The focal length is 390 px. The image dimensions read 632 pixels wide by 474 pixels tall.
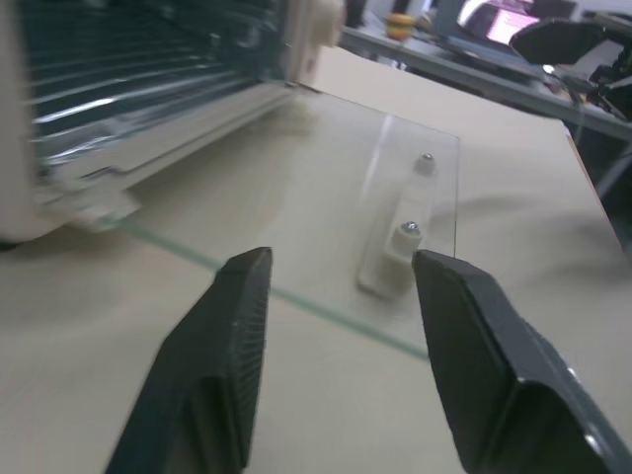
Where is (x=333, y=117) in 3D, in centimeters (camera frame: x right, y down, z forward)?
(1.8, -12.3, 39.0)

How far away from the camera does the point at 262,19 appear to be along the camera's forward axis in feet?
1.058

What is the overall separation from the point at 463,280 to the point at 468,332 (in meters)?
0.010

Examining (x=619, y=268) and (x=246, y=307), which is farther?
(x=619, y=268)

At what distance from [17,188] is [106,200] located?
1.15 inches

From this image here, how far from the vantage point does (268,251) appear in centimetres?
9.7

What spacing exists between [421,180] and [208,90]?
17.6 centimetres

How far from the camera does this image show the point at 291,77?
1.101 feet

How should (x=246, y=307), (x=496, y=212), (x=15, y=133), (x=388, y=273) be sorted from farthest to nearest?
(x=496, y=212), (x=388, y=273), (x=15, y=133), (x=246, y=307)

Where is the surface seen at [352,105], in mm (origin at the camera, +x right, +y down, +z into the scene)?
(41, -151, 436)

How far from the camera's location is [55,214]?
148 mm

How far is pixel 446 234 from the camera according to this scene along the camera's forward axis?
0.844 ft

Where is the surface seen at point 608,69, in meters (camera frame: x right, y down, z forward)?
(0.207, -0.120, 0.272)

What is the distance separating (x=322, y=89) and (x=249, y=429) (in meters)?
0.444

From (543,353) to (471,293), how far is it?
0.049 feet

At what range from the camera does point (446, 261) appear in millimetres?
86

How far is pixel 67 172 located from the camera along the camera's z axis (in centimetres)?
14.8

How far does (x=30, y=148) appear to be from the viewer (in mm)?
132

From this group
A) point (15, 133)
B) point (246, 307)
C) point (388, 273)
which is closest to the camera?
point (246, 307)

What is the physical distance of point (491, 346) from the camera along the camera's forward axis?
63mm

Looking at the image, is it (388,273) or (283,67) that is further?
(283,67)

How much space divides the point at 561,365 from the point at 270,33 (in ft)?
1.105

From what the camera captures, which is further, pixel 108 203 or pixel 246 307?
pixel 108 203
